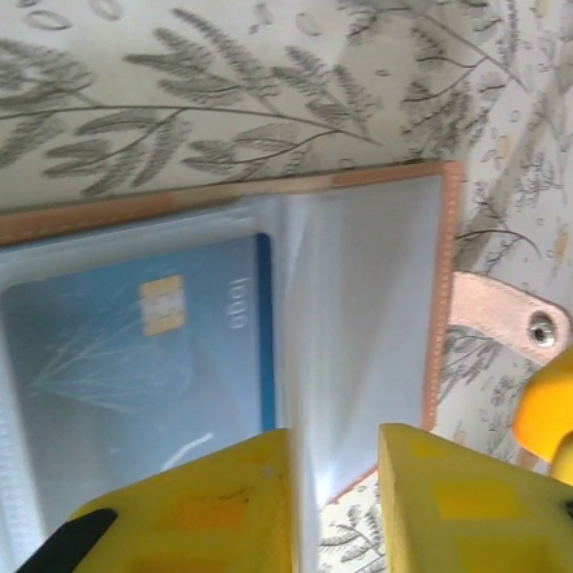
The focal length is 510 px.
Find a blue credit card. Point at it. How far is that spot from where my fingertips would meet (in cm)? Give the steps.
Where the fingertips would meet: pixel (341, 450), depth: about 9.4 cm
Blue credit card: pixel (142, 367), depth: about 9.8 cm
Forward = object depth - fingertip depth = 9.8 - 9.4 = 0.4 cm
Right of the fingertips: about -3.8 cm
Down from the fingertips: about -1.4 cm
Straight-line distance = sqrt(forward^2 + right^2 + down^2) = sqrt(0.4^2 + (-3.8)^2 + (-1.4)^2) = 4.1 cm
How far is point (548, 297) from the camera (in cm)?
27.3
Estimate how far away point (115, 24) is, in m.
0.090
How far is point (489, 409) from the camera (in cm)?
25.3
